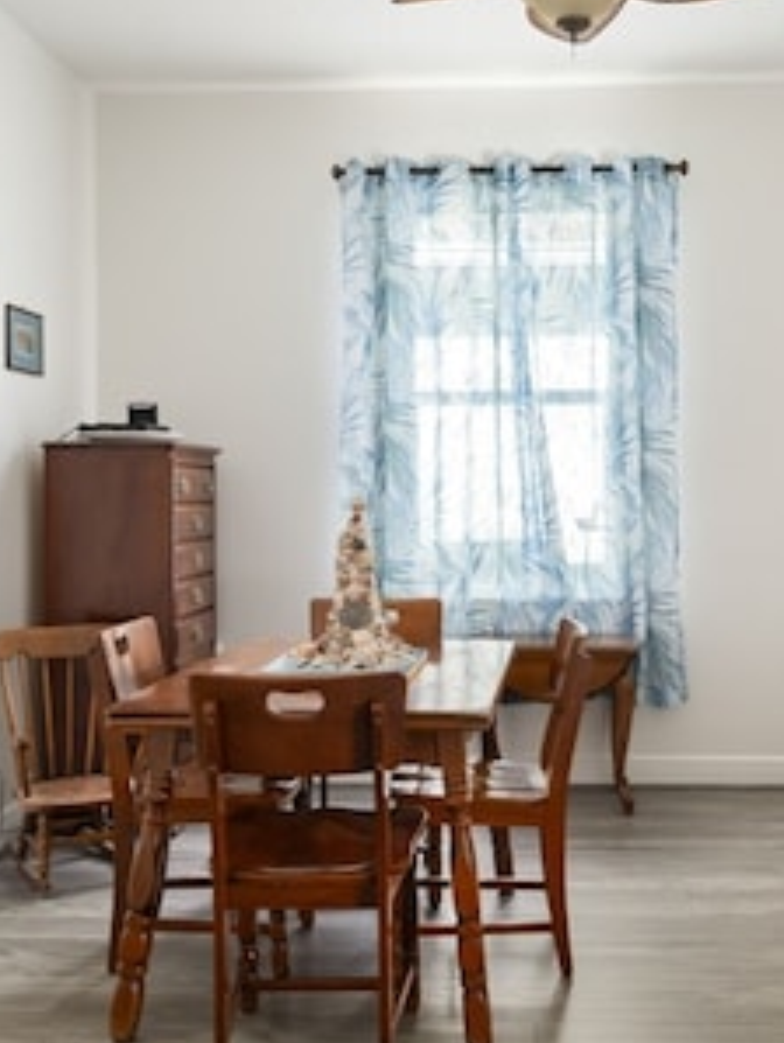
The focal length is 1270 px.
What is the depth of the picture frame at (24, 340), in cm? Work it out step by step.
Edges: (24, 306), (24, 375)
Physical size ≈ 24.9 cm
Apparent size = 375 - 306 = 69 px
Depth = focal length * physical size / apparent size = 1270 * 24.9 / 69 = 458.3 cm
